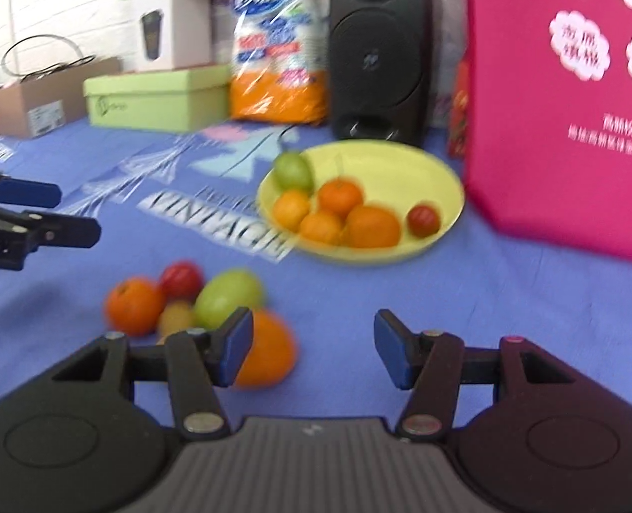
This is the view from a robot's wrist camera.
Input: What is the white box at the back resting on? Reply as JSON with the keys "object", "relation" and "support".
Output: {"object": "white box", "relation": "on", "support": "light green box"}
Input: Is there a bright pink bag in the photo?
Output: Yes, there is a bright pink bag on the right side.
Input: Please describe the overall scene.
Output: A black gripper reaches over a table covered with a blue cloth, where fruit is gathered in a loose group and more sits on a dish. Boxes, a packet, a dark speaker and a bag stand around the back and side. A white brick wall is partly visible behind them.
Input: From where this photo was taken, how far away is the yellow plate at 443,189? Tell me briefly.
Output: Maybe 32.5 cm.
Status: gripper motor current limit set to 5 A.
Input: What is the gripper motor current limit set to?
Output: The gripper motor current limit is set to 5 A.
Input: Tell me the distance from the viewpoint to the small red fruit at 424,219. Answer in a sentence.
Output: The camera is 27.7 cm from the small red fruit at 424,219.
